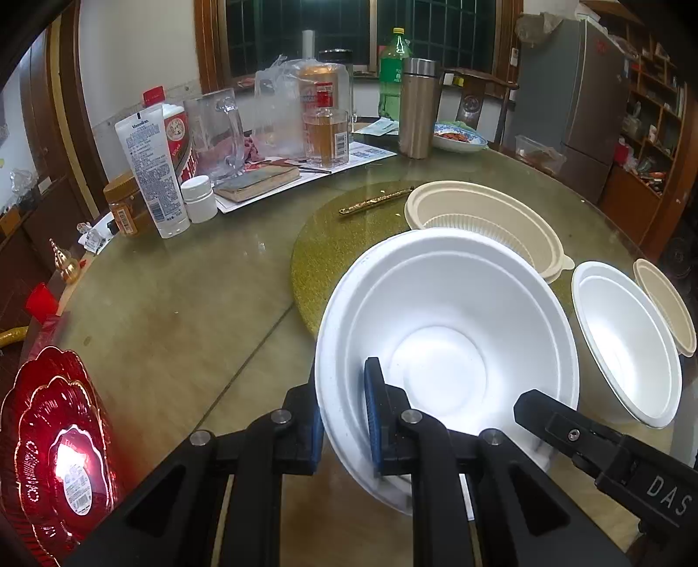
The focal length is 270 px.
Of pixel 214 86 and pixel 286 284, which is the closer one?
pixel 286 284

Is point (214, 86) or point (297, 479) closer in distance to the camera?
point (297, 479)

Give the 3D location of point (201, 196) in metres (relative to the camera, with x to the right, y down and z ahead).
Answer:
(-0.166, -0.113, 0.262)

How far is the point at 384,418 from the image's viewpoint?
7.8 centimetres

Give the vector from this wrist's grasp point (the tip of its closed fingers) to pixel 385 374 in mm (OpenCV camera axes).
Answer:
(20, 5, 1)

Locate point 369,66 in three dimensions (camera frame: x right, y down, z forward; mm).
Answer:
(126, -1279, 1102)

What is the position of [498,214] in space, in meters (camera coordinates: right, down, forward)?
(0.156, -0.083, 0.237)

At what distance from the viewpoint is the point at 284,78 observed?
0.294 m

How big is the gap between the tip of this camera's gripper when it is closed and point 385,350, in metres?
0.021

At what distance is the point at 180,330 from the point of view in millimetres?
211

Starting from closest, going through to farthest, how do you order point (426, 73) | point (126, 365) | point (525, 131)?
point (126, 365) → point (426, 73) → point (525, 131)

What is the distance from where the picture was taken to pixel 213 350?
0.656 ft

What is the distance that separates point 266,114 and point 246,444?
17.32 inches

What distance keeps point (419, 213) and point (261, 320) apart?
0.163m

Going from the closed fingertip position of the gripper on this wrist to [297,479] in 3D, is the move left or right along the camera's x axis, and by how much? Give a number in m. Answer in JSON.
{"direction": "left", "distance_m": 0.031}

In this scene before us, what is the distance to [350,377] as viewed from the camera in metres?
0.101

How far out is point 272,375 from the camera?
0.617 feet

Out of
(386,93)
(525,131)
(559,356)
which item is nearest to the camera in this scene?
(559,356)

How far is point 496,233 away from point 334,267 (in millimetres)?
172

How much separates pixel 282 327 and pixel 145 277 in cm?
19.9

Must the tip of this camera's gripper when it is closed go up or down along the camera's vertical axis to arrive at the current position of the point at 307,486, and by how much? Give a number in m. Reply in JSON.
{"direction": "down", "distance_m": 0.085}

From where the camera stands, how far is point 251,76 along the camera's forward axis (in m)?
1.040

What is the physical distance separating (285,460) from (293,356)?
136mm

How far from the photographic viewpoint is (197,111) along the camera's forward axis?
10.23 inches

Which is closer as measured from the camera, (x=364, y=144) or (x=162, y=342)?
(x=162, y=342)

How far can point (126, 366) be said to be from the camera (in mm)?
181

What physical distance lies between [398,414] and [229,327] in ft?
0.591
